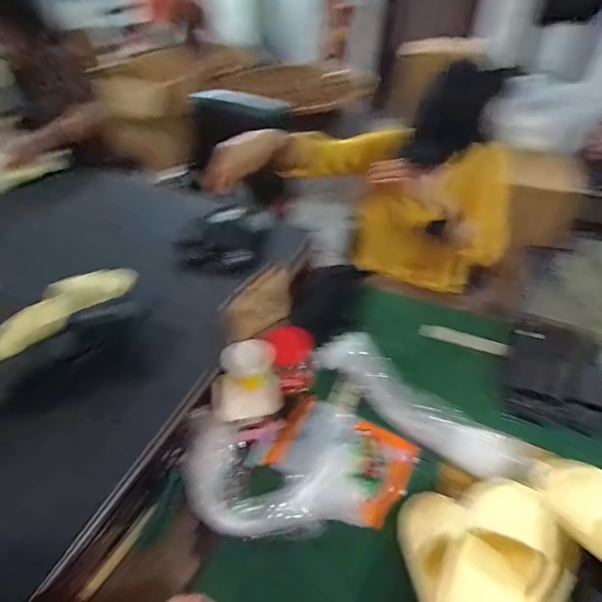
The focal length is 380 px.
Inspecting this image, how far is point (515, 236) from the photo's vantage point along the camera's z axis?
1.496 meters

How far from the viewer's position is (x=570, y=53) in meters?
2.019

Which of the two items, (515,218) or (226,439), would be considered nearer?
(226,439)

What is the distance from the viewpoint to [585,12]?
1903 millimetres

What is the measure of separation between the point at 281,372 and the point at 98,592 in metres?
0.463

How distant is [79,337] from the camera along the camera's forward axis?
0.779 metres

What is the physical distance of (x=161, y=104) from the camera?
7.945 ft

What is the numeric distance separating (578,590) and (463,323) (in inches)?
21.95

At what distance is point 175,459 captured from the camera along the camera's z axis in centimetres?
69.3

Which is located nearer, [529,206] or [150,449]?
[150,449]

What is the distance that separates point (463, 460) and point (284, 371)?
1.228 feet

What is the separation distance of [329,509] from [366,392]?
0.256 m

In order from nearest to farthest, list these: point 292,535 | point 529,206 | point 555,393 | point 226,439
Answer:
point 292,535 < point 226,439 < point 555,393 < point 529,206

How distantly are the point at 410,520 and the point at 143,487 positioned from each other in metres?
0.447

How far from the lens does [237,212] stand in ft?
3.885

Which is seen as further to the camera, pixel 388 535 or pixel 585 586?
pixel 388 535

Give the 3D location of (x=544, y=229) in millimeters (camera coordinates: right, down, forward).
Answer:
(982, -290, 1536)

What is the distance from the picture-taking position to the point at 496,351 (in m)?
0.925

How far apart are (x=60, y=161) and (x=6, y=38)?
22.56 inches

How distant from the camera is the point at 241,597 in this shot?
0.620 m

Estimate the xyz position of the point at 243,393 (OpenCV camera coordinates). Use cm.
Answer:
(-11.6, 18.5, 76.5)

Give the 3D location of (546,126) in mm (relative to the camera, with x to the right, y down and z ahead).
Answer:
(1438, -1020, 2227)

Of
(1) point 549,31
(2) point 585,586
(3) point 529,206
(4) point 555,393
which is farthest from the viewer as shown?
(1) point 549,31
